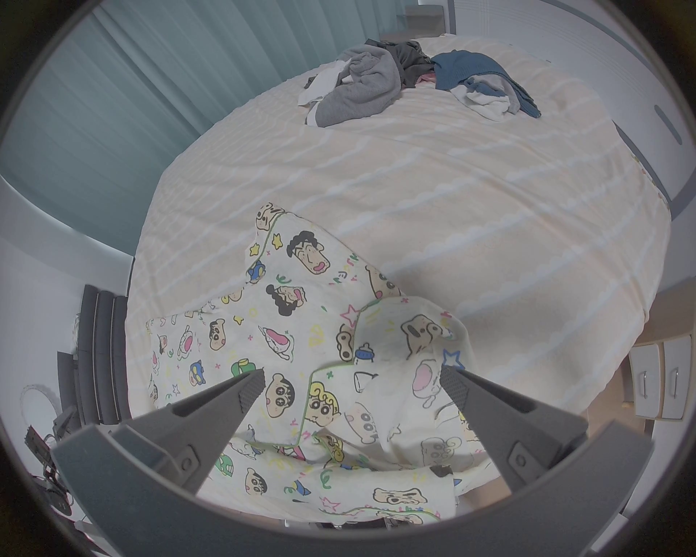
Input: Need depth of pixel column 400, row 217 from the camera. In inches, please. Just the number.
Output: 9.2
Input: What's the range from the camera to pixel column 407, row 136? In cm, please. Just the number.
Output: 27.5
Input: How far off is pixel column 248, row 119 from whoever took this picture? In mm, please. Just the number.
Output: 526
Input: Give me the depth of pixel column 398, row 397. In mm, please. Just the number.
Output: 157
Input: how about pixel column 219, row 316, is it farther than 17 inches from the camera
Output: No.
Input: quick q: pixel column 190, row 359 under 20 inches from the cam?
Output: Yes.
